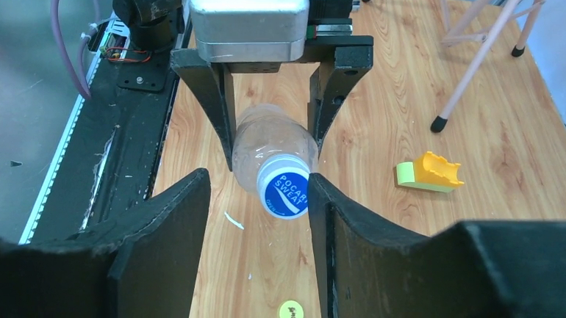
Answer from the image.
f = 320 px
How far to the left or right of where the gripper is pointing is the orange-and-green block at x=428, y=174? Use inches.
Right 8.6 in.

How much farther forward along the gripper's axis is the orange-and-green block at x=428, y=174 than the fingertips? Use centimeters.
About 15.6 cm.

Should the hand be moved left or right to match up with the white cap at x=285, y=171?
Right.

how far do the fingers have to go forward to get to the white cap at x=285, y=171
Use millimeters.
About 8 mm.

